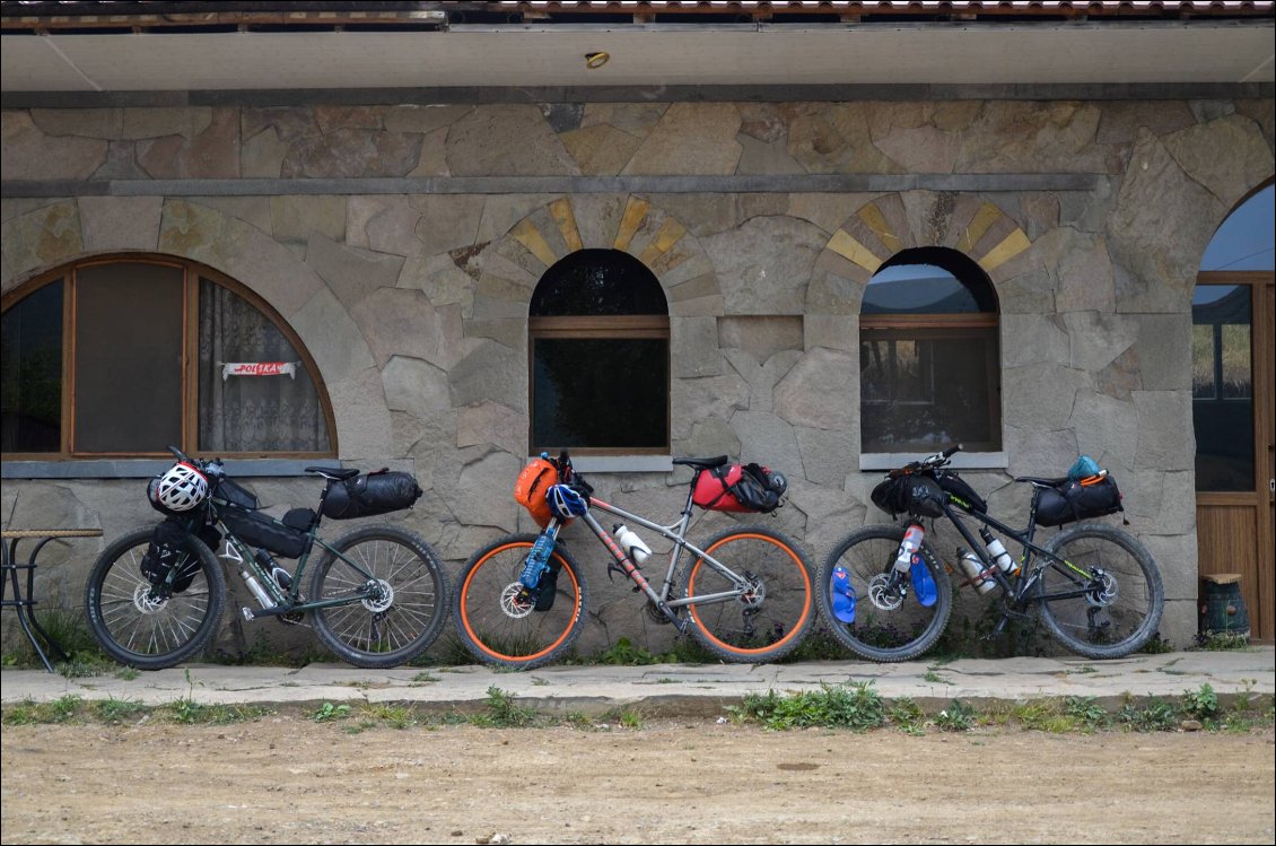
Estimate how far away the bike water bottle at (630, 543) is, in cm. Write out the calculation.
Edge pixels: (614, 526), (647, 561)
Physical size ≈ 27.2 cm
Size in pixels = √((647 - 614)² + (561 - 526)²) = 48 px
Focal length ≈ 1370 px
Distance from the camera = focal length · physical size / size in pixels = 1370 · 27.2 / 48 = 776.3 cm
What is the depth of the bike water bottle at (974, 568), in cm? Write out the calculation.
Edge pixels: (957, 550), (995, 588)
Physical size ≈ 30.5 cm
Size in pixels = √((995 - 957)² + (588 - 550)²) = 54 px
Distance from the camera = focal length · physical size / size in pixels = 1370 · 30.5 / 54 = 773.8 cm
